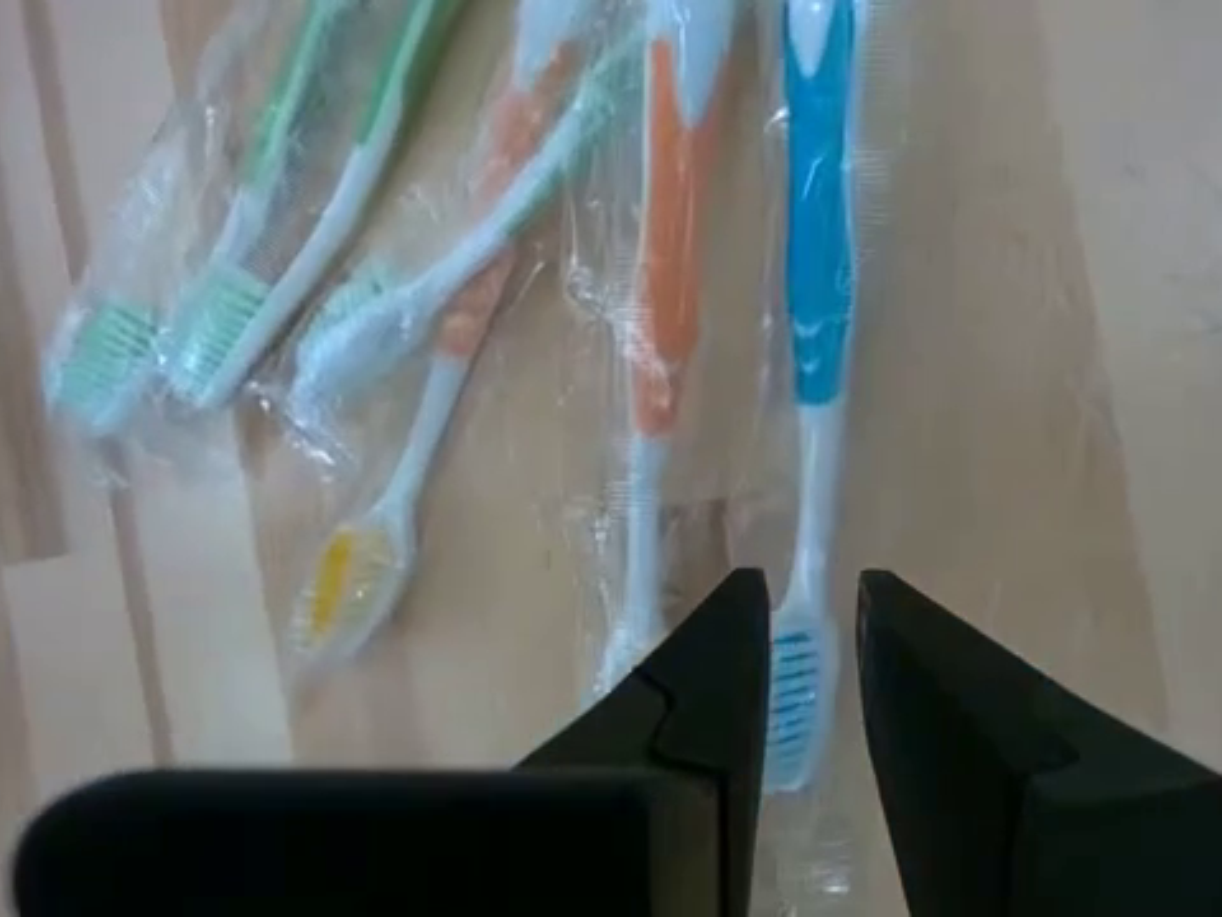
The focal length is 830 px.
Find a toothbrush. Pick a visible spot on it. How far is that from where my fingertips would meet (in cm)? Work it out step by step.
Where the fingertips would meet: pixel (814, 601), depth ≈ 10.9 cm
Toothbrush: pixel (673, 240), depth ≈ 13.5 cm
Ahead = object depth - fingertip depth = 13.5 - 10.9 = 2.6 cm
Right of the fingertips ≈ -2.0 cm
Down from the fingertips ≈ -5.4 cm
Total distance = √(ahead² + right² + down²) = √(2.6² + (-2.0)² + (-5.4)²) = 6.3 cm
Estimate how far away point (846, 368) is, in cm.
13.7
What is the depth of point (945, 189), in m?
0.131
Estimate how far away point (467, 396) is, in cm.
15.9
